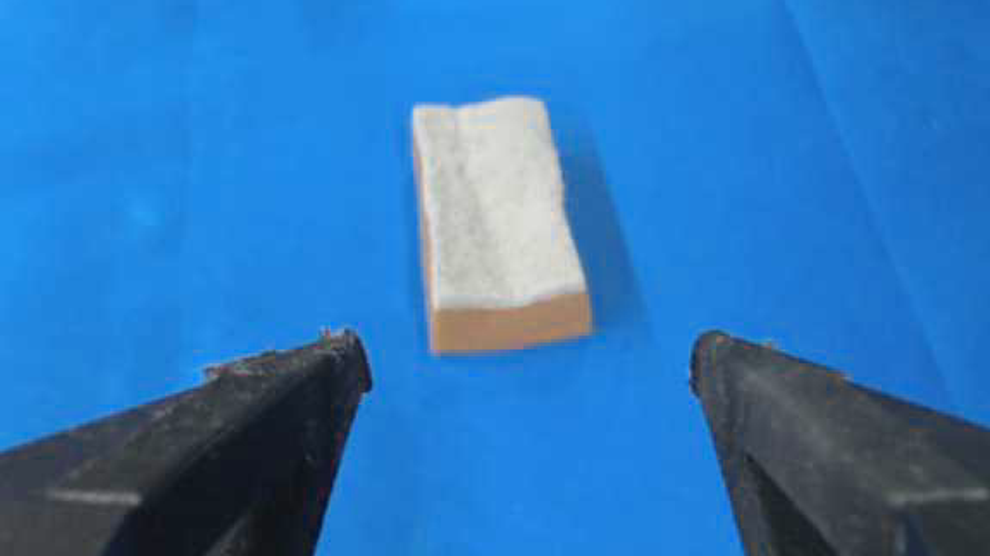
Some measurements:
**For my lab report, what is the width of the sponge? Roughly is fine. Tell me briefly.**
Something like 5 centimetres.

**How far off is the sponge from whoever took this picture? Roughly is fine. Tell me briefly.**
That's 41 centimetres.

